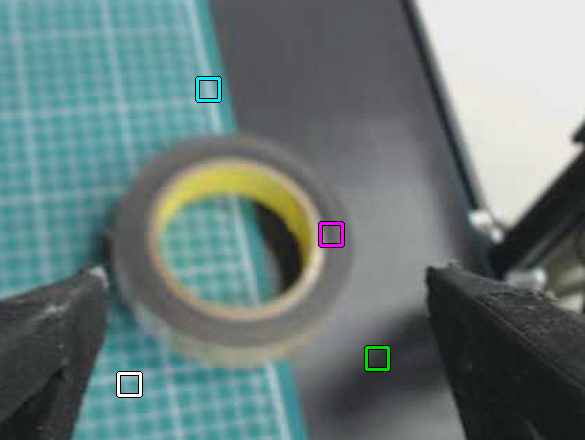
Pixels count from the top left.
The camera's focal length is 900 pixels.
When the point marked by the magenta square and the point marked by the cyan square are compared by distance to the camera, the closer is the point marked by the magenta square.
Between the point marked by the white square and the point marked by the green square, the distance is 12.1 cm.
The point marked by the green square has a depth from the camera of 43.9 cm.
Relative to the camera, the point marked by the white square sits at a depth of 41.2 cm.
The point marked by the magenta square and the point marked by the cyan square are 12.1 cm apart.
